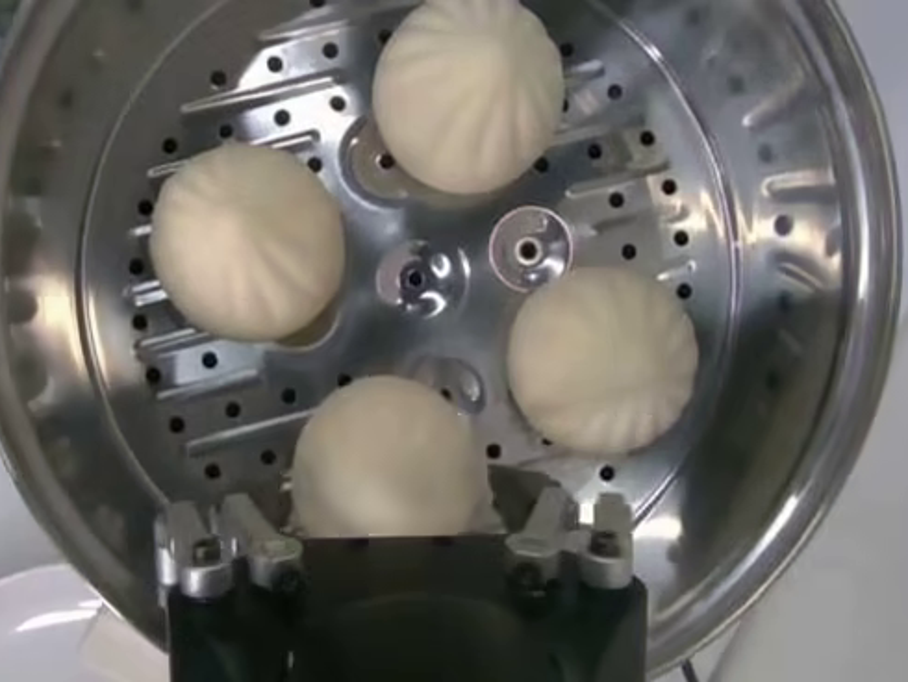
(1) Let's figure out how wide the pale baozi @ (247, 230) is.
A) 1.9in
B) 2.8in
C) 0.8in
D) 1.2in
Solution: B) 2.8in
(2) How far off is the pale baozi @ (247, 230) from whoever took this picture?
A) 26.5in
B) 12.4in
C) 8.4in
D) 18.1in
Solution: C) 8.4in
